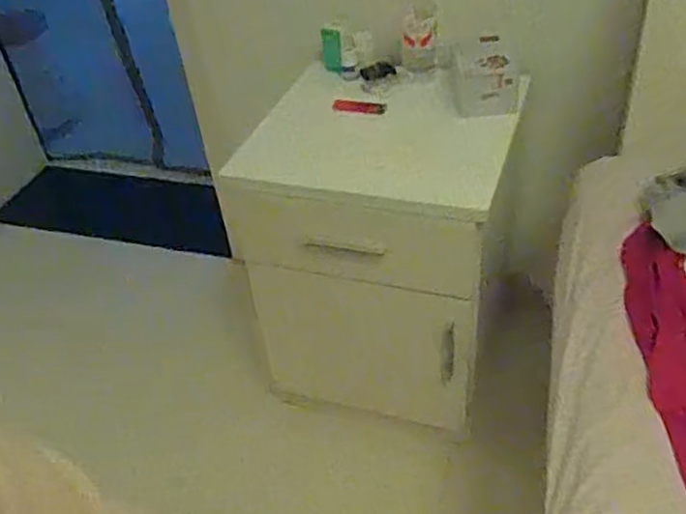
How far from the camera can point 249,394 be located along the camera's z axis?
1.37m

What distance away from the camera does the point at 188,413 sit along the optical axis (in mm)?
1389

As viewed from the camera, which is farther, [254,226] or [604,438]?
[254,226]

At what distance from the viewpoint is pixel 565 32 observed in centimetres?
122.5

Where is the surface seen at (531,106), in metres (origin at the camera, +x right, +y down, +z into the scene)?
(0.356, -0.284, 1.320)

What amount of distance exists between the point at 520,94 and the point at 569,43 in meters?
0.27

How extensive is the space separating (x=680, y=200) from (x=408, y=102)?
44.1 cm

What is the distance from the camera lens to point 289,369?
133.4 cm

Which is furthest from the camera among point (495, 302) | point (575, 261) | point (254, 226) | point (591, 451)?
point (495, 302)

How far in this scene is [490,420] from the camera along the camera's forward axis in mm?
1249

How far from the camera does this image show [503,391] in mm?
1249

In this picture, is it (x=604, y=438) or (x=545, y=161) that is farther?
(x=545, y=161)

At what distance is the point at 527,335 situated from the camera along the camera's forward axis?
4.104 feet

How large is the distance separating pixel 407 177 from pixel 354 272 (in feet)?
0.54

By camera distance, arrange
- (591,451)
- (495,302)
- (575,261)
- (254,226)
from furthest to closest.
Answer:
(495,302) → (254,226) → (575,261) → (591,451)

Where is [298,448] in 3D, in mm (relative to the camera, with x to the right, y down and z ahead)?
(-86, 370, 1348)

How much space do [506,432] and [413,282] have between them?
40.1 centimetres

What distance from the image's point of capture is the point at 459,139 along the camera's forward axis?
3.416 feet

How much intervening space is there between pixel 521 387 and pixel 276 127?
0.62 meters

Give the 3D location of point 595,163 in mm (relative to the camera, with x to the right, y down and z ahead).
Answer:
(368, -136, 1021)

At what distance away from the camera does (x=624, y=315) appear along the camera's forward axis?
791 millimetres

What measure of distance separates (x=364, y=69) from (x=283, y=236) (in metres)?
0.33
